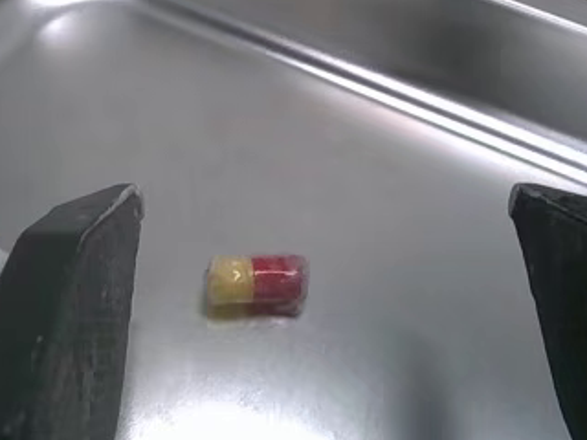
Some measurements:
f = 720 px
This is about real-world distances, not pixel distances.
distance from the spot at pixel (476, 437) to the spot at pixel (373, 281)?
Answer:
0.031m
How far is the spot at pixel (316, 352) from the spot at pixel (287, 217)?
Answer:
0.028m
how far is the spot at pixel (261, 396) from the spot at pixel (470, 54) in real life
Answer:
0.086m
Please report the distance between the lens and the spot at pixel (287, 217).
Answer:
0.141m
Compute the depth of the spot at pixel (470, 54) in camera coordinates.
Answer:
0.156m
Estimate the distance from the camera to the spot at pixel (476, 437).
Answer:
0.121m
